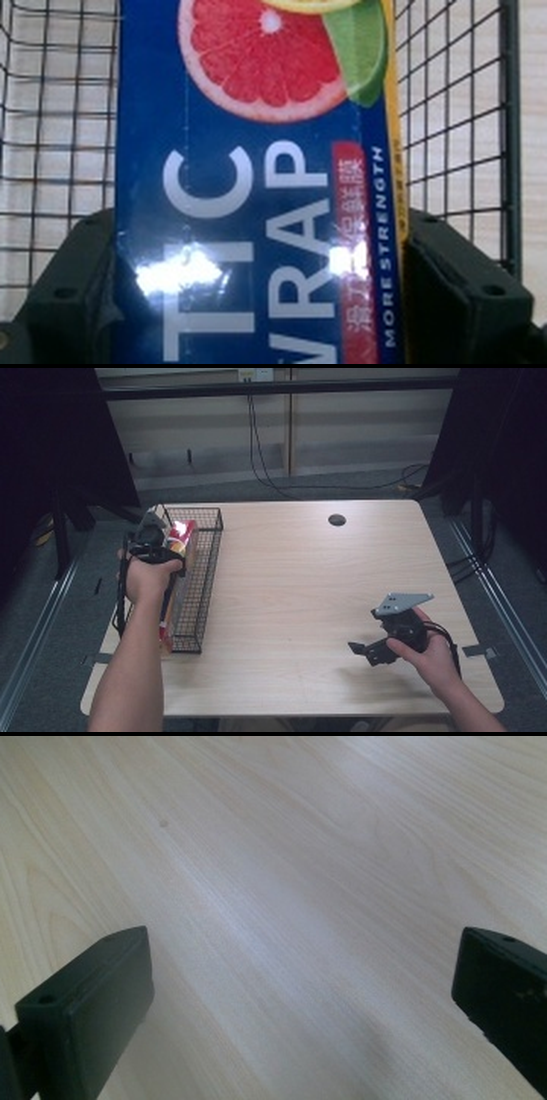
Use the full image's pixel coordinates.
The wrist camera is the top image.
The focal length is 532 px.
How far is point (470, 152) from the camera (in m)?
0.215
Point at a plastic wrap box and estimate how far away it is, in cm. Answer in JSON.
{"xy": [254, 213], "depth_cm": 8.1}
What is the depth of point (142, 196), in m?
0.082
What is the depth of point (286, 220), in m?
0.081
